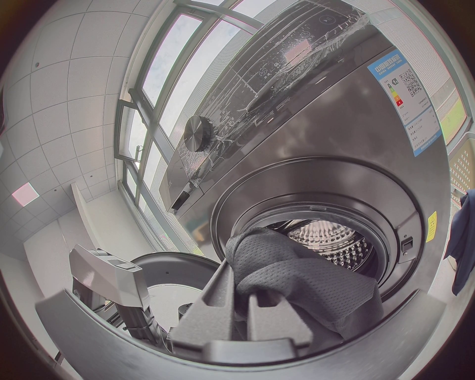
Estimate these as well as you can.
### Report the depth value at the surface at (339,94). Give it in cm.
9 cm.

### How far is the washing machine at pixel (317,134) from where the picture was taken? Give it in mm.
119 mm.

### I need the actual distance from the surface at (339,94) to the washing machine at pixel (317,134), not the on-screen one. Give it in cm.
5 cm.

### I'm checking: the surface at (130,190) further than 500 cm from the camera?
No.

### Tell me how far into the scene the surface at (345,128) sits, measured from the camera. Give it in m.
0.10 m.

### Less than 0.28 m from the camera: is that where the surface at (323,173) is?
Yes.

